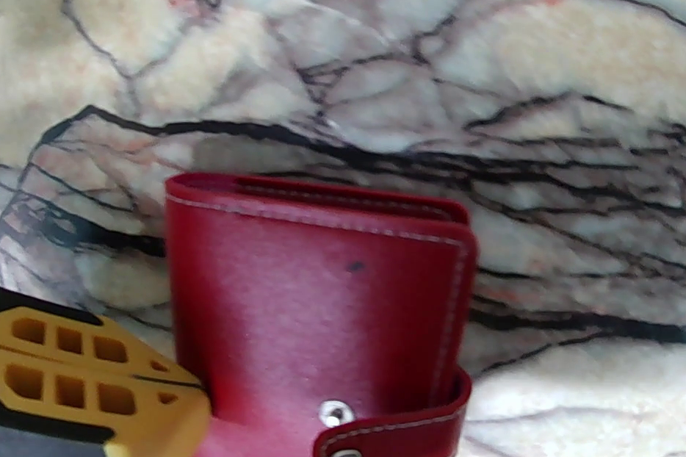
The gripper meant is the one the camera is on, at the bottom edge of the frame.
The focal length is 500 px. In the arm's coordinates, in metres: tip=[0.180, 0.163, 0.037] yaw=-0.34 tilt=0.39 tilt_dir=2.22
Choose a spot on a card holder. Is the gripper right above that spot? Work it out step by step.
Card holder: pixel (322, 302)
Spot straight below the gripper: (337, 443)
Error right in the picture ≈ -0.011 m
Error up in the picture ≈ 0.022 m
Picture right, in the arm's axes = (cos(yaw), sin(yaw)) = (cos(-0.34), sin(-0.34)) = (0.943, -0.333)
Picture up, in the arm's axes = (-sin(yaw), cos(yaw)) = (0.333, 0.943)
Move = error right × picture right + error up × picture up = -0.011 × (0.943, -0.333) + 0.022 × (0.333, 0.943) = (-0.003, 0.024) m
Goal = tip + move = (0.180, 0.163) + (-0.003, 0.024) = (0.177, 0.187) m
Distance to move = √((-0.003)² + 0.024²) = 0.024 m
Lined up (within 0.02 m)? 0.024 ≥ 0.02, so no
